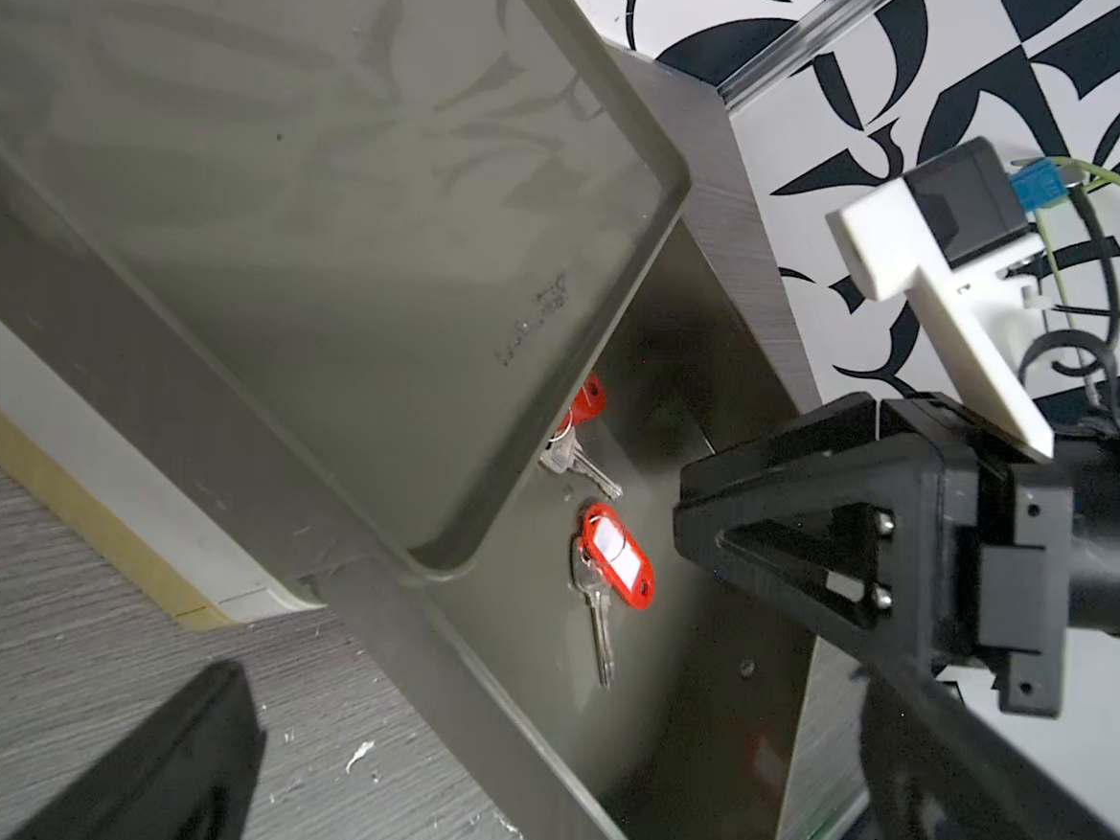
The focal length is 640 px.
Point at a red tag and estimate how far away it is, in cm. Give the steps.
Location: (609, 541)
Edge pixels: (586, 509), (649, 602)
Apparent span = sqrt((649 - 586)**2 + (602 - 509)**2) = 112 px
True span ~ 4.9 cm
Depth = focal length * true span / apparent span = 640 * 4.9 / 112 = 28.0 cm
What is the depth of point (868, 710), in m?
0.092
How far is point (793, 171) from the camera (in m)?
0.860
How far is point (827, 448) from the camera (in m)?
0.231
